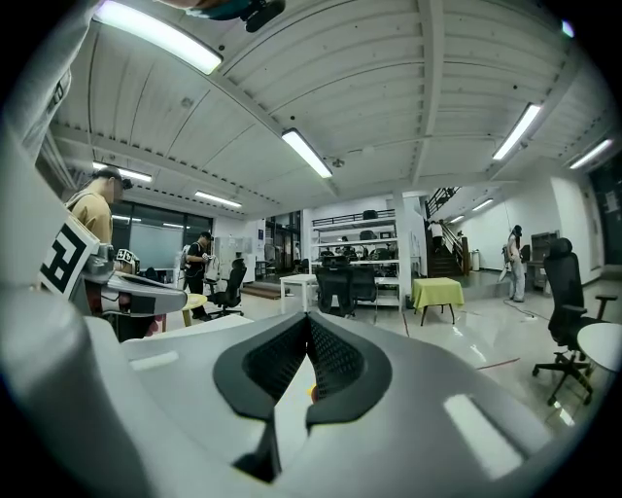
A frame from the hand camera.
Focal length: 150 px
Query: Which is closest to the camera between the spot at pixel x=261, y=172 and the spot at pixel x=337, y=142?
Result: The spot at pixel x=337, y=142.
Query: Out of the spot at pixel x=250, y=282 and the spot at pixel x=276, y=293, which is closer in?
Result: The spot at pixel x=276, y=293.
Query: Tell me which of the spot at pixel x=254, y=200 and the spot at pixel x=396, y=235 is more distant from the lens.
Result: The spot at pixel x=254, y=200.
